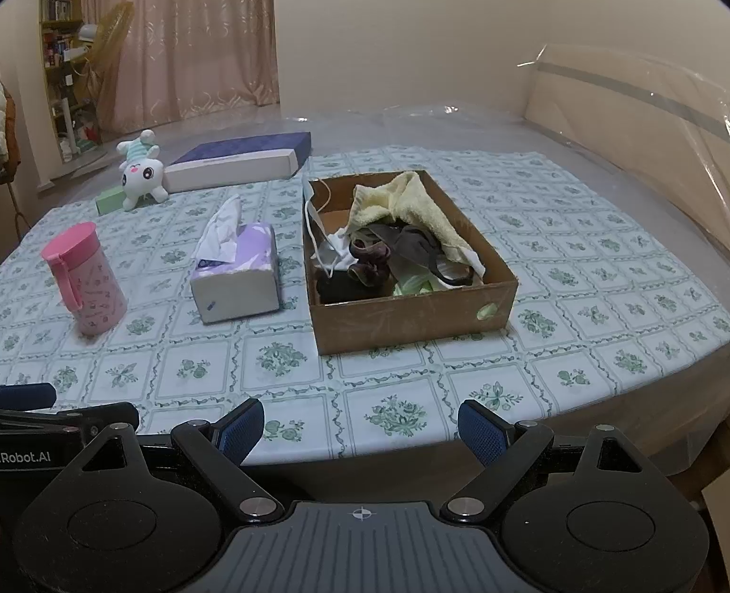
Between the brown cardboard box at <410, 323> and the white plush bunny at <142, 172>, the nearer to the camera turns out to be the brown cardboard box.
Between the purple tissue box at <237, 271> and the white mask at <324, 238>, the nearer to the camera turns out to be the purple tissue box.
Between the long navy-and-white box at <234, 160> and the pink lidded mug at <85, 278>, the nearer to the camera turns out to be the pink lidded mug.
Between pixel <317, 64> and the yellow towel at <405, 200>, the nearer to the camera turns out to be the yellow towel at <405, 200>.
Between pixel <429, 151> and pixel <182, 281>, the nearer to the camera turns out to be pixel <182, 281>.
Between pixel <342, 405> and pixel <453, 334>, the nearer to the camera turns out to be pixel <342, 405>.
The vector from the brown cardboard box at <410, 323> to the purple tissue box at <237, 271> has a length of 19 centimeters.
